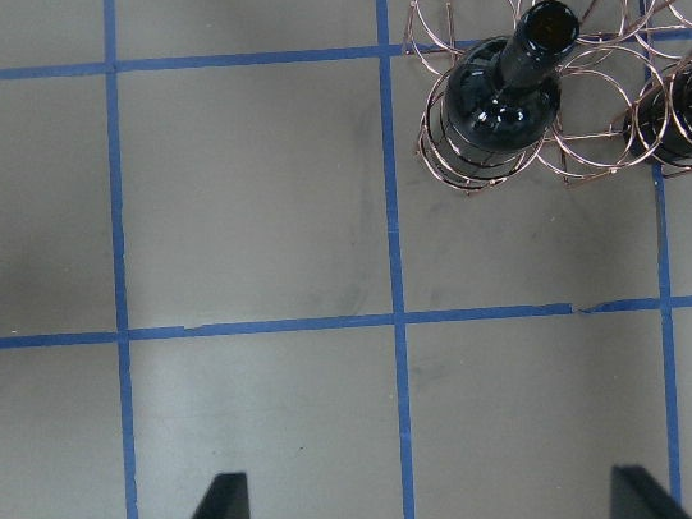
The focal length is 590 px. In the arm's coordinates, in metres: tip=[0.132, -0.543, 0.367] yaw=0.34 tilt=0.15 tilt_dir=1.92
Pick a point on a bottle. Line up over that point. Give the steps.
Bottle: pixel (502, 96)
Where the gripper would land: (398, 354)
Gap right in the picture ≈ 0.060 m
Gap up in the picture ≈ 0.166 m
Picture right, in the arm's axes = (cos(yaw), sin(yaw)) = (cos(0.34), sin(0.34)) = (0.943, 0.333)
Picture up, in the arm's axes = (-sin(yaw), cos(yaw)) = (-0.333, 0.943)
Move = gap right × picture right + gap up × picture up = 0.060 × (0.943, 0.333) + 0.166 × (-0.333, 0.943) = (0.001, 0.177) m
Goal = tip + move = (0.132, -0.543) + (0.001, 0.177) = (0.133, -0.366) m
Distance to move = √(0.001² + 0.177²) = 0.177 m
Lined up already (within 0.02 m)? 0.177 ≥ 0.02, so no
